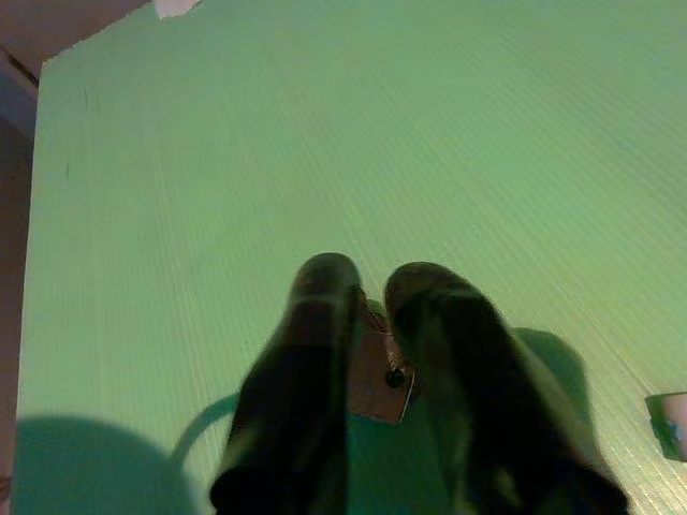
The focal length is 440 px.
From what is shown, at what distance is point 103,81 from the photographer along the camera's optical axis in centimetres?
28.5

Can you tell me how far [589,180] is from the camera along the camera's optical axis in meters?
0.14

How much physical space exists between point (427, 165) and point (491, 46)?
0.07 m

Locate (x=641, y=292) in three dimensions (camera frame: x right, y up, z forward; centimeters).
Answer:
(8.4, -1.1, 12.1)

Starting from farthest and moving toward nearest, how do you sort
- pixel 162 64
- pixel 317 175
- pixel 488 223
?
pixel 162 64
pixel 317 175
pixel 488 223

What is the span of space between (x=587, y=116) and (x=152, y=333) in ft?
0.59

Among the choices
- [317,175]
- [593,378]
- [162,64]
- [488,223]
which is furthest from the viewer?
[162,64]

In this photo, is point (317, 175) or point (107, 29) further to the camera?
point (107, 29)

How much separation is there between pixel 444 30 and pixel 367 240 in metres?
0.12

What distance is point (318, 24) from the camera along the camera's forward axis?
0.788ft

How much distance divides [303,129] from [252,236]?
0.06 metres

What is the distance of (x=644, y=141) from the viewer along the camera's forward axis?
14.5 centimetres

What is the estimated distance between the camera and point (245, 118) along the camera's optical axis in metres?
0.22

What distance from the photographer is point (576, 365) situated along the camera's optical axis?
0.12m

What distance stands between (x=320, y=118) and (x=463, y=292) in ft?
0.46

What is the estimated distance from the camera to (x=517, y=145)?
16.0cm

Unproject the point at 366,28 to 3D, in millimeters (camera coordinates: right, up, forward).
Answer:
(12, 116, 224)

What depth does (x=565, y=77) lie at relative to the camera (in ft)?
0.56

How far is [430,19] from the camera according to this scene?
21.2cm

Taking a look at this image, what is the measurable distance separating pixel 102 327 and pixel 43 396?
0.03m

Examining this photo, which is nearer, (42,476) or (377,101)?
(42,476)

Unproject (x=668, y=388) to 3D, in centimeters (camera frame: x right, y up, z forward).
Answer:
(8.1, -3.4, 10.7)

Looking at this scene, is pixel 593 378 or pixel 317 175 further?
pixel 317 175
